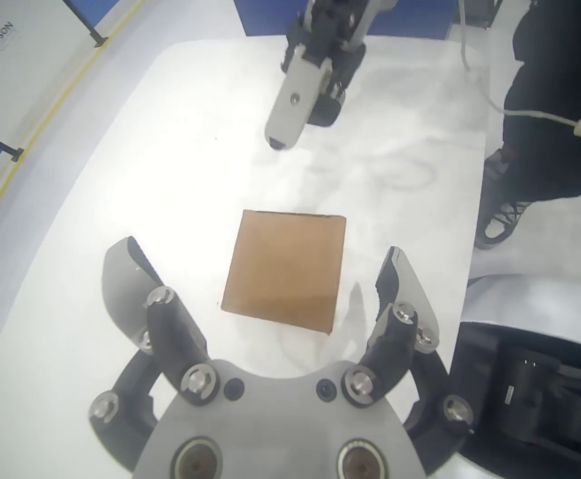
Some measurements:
> Estimate the camera's range to pixel (290, 62).
12.7 centimetres
> distance from camera to pixel (83, 98)?
184.5 centimetres
> How far from the camera would you say pixel (381, 149) is?
25.6 centimetres
> Do you think pixel (410, 25) or pixel (169, 95) is closer to the camera?
Pixel (410, 25)
> Is pixel (93, 397) at less than 40 centimetres from the camera?
Yes
> How far off is pixel (64, 182) from whoever took this picture?
155.0 centimetres
